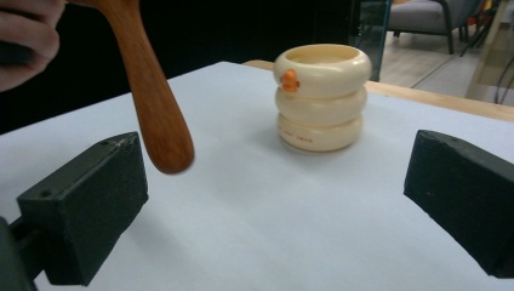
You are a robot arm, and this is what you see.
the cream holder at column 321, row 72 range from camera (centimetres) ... 24.8
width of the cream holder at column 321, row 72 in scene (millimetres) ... 98
